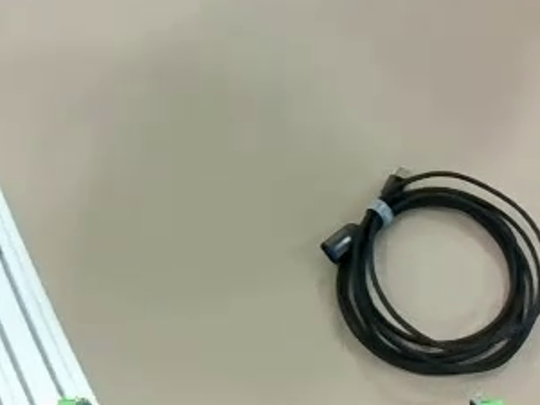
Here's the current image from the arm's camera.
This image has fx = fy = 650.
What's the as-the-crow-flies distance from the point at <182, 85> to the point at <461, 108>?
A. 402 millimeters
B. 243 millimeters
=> B.
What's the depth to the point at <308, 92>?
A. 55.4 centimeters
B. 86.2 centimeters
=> A.
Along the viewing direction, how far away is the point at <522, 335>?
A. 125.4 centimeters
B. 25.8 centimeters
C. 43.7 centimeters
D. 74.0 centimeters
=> C.
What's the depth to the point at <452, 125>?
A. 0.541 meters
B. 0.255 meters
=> A.
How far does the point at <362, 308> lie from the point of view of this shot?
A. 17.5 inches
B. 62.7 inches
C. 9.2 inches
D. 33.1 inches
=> A.
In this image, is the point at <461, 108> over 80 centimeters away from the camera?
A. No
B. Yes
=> A.
